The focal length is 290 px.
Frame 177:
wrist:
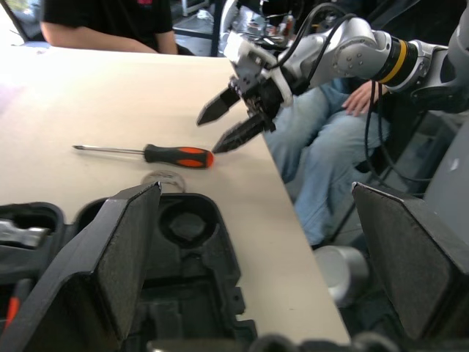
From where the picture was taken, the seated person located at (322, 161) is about 0.90m away.
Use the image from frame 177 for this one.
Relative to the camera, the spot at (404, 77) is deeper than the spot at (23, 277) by 0.15m.
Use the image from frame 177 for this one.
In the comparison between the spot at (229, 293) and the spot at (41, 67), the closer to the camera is the spot at (229, 293).
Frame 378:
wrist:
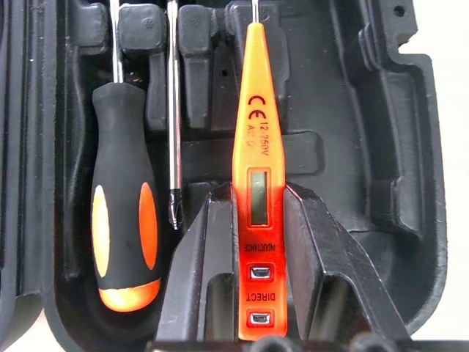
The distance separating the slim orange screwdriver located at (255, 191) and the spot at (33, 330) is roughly 0.11m.
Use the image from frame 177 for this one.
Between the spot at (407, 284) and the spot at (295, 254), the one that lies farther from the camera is the spot at (295, 254).
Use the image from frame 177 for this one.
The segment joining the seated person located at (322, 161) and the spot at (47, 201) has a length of 0.76m.
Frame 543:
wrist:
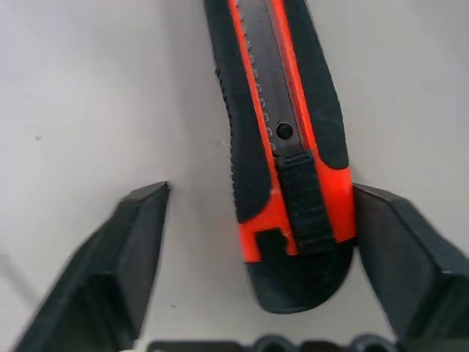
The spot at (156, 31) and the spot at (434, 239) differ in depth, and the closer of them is the spot at (434, 239).
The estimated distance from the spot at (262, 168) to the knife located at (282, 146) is 0.01m.
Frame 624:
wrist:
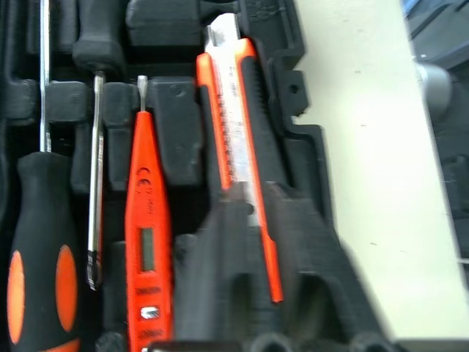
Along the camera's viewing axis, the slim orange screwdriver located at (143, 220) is 0.12m out.
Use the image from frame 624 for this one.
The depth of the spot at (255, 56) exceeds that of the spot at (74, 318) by 0.03m.
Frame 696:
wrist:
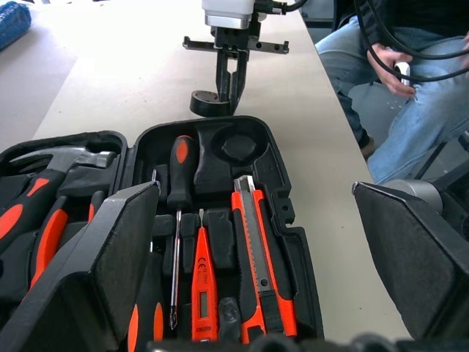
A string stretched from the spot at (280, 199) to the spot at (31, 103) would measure 0.39m.
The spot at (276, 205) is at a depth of 0.24m.
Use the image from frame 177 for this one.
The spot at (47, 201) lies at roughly 0.32m from the camera.
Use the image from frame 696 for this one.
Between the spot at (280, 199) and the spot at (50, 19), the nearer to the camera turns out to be the spot at (280, 199).
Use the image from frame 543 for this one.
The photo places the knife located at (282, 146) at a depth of 0.09m.
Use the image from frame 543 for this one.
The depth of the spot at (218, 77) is 0.10m.
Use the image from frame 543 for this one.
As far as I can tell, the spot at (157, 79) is 0.10m from the camera.
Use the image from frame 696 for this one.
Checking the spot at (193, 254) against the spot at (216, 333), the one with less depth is the spot at (216, 333).
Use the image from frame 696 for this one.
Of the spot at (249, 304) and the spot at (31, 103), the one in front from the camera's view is the spot at (249, 304).
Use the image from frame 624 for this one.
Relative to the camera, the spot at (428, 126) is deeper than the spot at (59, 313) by 0.07m.
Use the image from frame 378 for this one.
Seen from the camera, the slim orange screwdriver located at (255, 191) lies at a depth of 0.09m.
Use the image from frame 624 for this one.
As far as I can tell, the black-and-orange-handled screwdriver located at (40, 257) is 0.11m from the camera.
